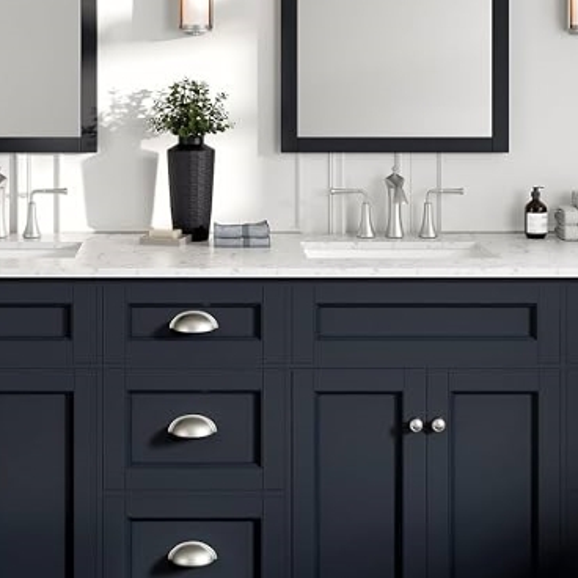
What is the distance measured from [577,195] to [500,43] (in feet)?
1.59

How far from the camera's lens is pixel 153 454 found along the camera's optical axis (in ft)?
10.6

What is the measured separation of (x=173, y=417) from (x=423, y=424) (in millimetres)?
601

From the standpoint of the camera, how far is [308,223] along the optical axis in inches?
152

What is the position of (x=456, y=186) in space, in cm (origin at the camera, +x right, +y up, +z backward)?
(48, 30, -391)

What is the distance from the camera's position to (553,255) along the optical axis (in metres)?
3.42

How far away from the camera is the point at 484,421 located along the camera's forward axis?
10.8 feet

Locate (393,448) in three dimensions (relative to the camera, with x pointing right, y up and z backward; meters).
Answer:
(0.25, -0.38, -3.28)

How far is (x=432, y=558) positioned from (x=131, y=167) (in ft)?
4.54

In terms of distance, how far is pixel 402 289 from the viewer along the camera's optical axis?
3232mm

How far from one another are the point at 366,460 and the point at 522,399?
40 cm

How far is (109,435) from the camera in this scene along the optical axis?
321 centimetres

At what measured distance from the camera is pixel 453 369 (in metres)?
3.27

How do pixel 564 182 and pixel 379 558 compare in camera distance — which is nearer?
pixel 379 558

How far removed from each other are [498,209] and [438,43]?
0.51m

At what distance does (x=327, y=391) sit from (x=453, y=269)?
1.38 ft

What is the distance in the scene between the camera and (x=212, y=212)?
12.5 ft

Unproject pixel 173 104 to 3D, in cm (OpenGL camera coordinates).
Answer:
(-32, 52, -371)

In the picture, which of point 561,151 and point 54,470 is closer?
point 54,470

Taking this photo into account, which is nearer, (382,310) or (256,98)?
(382,310)

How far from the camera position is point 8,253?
12.1 ft
